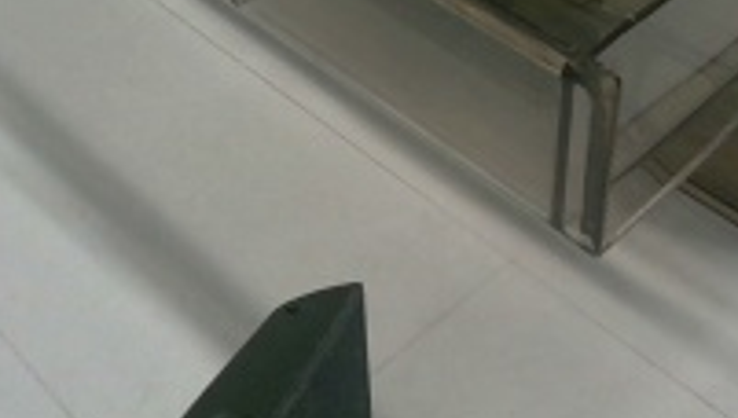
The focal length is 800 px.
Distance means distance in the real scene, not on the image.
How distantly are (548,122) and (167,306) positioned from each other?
0.390 ft

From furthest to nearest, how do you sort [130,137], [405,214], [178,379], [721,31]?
[130,137], [405,214], [178,379], [721,31]

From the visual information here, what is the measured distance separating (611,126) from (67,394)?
132mm

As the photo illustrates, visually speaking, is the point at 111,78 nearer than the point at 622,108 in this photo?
No

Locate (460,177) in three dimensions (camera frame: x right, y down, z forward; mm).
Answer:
(24, -8, 205)

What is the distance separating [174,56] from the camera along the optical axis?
0.249m

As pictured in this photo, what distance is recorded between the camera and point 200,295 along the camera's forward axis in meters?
0.188

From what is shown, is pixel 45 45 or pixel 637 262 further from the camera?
pixel 45 45

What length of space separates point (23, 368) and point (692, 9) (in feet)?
0.497

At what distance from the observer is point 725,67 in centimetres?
10.4

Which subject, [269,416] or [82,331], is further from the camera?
[82,331]

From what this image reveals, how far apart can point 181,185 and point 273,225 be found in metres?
0.028

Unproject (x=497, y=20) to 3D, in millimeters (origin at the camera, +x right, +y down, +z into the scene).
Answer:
(15, -21, 91)

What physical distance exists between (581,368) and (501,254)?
3.6 cm

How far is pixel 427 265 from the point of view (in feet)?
0.612

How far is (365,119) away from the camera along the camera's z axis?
0.731 ft

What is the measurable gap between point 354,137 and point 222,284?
0.055 metres

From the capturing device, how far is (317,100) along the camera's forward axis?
0.756ft

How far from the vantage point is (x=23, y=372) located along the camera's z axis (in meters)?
0.179

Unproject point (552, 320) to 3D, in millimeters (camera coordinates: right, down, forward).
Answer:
(41, 25, 172)

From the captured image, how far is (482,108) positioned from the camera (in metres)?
0.102

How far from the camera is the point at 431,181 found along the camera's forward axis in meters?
0.205

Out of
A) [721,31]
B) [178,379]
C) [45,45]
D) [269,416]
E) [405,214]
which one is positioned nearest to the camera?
[269,416]
